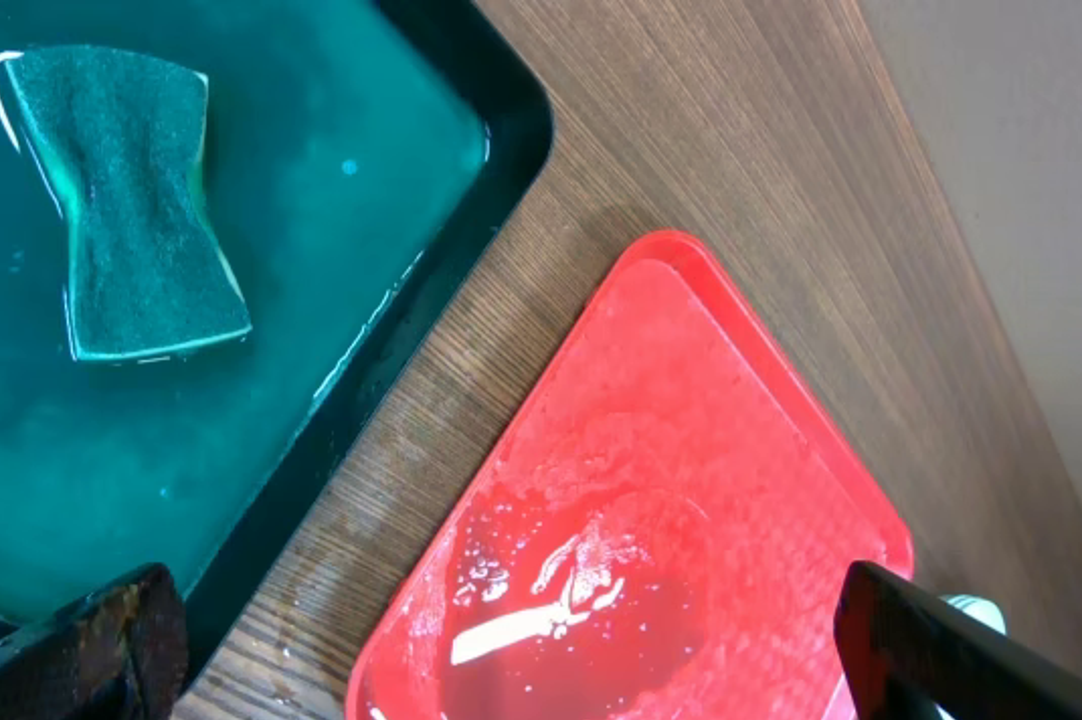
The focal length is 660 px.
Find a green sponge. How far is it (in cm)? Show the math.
Location: (112, 102)
Edge pixels: (100, 49), (171, 352)
Span in pixels = sqrt((171 - 100)^2 + (352 - 49)^2) = 311 px
Real span ≈ 8.9 cm
Distance = focal length * real span / span in pixels = 660 * 8.9 / 311 = 18.9 cm
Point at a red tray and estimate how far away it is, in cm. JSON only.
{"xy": [615, 599], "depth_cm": 35.9}
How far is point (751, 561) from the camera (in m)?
0.42
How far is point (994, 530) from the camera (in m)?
0.64
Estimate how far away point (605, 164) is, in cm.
33.1
